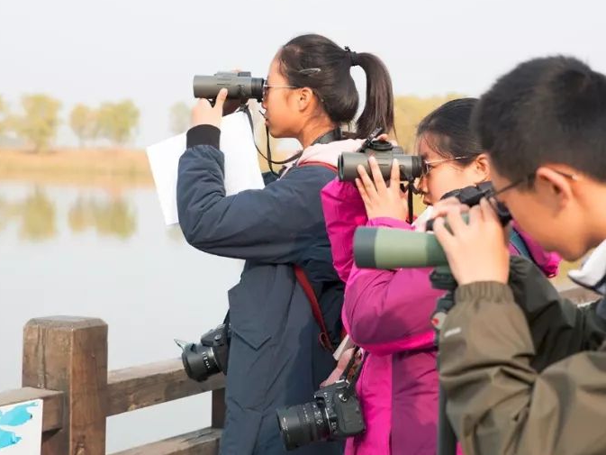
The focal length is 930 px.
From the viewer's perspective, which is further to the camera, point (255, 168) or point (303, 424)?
point (255, 168)

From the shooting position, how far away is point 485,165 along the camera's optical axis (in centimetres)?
180

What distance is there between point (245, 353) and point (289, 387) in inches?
4.8

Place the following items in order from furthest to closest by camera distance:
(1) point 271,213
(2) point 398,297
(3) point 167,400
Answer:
1. (3) point 167,400
2. (1) point 271,213
3. (2) point 398,297

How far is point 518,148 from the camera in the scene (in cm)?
117

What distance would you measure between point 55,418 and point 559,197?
1379 mm

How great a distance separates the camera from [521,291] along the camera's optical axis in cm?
126

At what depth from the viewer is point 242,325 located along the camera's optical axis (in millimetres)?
2078

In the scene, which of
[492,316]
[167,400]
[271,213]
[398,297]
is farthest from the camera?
[167,400]

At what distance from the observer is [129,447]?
2.43 metres

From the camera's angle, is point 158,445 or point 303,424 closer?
point 303,424

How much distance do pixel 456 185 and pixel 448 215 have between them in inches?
24.3

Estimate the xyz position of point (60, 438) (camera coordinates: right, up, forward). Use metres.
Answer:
(-0.55, -0.48, 2.14)

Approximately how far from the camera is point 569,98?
1.16 m

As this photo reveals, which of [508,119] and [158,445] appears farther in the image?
[158,445]

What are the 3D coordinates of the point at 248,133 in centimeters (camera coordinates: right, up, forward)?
(-13, 23, 227)

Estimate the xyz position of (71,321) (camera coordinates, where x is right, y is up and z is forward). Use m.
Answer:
(-0.54, -0.22, 2.17)

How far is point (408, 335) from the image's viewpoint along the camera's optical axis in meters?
1.57

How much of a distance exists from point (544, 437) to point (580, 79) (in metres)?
0.45

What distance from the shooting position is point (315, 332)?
6.88 feet

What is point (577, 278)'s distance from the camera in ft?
3.93

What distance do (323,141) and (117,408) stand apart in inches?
32.2

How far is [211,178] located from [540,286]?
3.24 feet
